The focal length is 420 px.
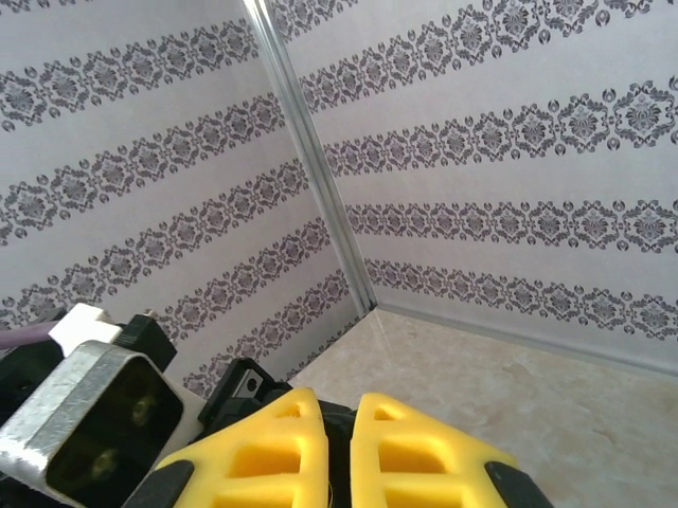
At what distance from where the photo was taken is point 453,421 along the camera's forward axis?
1.948ft

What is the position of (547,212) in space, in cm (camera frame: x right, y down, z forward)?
(29.2, -6.5, 58.2)

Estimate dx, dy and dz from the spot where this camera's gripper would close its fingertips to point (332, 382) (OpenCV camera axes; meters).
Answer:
(-0.014, 0.194, 0.674)

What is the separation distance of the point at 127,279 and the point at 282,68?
19.03 inches

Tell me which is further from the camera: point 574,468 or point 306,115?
point 306,115

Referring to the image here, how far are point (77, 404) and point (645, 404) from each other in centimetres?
62.1

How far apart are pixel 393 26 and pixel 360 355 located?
570mm

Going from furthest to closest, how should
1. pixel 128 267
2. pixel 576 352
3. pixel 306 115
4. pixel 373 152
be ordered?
pixel 306 115, pixel 373 152, pixel 128 267, pixel 576 352

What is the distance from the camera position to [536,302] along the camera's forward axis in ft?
2.19

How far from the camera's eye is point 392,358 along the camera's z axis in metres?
0.77

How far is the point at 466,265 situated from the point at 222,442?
2.341ft

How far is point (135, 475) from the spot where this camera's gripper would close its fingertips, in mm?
90

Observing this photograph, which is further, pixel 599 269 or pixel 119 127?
pixel 119 127

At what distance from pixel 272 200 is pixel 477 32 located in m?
0.47

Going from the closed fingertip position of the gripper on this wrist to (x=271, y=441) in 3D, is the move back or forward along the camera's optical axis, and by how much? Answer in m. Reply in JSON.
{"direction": "back", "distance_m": 0.022}

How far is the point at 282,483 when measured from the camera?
0.192 feet

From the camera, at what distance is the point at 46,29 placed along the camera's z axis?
1.915 ft

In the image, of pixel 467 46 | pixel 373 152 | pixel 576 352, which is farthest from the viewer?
pixel 373 152

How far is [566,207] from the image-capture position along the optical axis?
0.56m

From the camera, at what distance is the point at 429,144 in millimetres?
671

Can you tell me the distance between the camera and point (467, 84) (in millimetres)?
574

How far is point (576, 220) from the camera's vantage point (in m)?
0.56

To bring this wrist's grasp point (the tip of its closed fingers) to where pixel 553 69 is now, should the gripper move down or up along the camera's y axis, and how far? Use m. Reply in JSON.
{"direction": "up", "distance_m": 0.259}

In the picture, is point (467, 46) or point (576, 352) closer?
point (467, 46)

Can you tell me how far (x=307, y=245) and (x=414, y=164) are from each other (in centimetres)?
30.4

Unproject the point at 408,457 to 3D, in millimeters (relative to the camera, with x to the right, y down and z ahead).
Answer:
(12, 35, 72)

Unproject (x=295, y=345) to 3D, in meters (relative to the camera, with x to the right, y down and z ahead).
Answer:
(-0.096, 0.189, 0.905)
